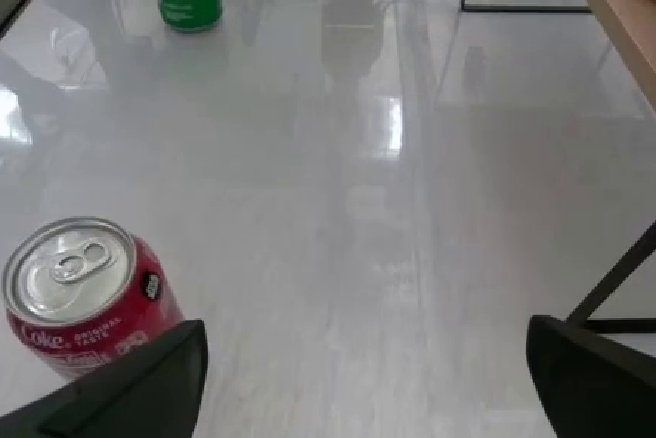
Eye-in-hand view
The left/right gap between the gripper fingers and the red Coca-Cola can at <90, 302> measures 10 cm left.
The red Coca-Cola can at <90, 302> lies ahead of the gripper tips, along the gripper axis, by 8 cm.
